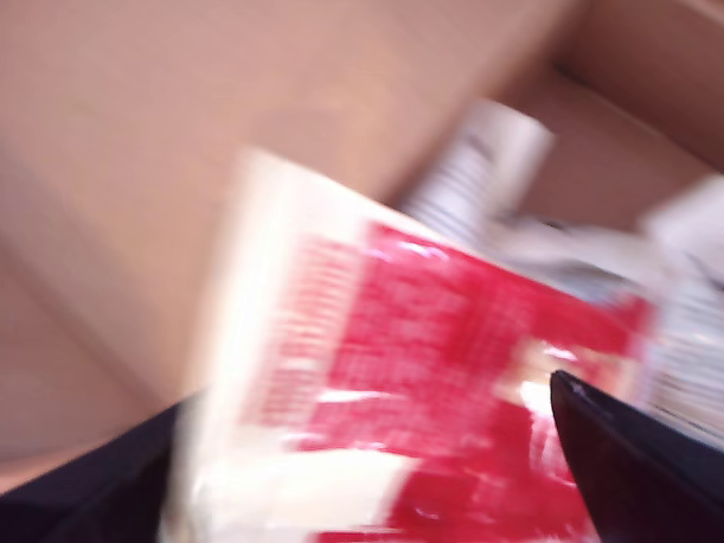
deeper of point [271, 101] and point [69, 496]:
point [271, 101]
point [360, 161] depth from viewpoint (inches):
7.4
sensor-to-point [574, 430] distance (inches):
4.6
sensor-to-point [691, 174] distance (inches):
8.5
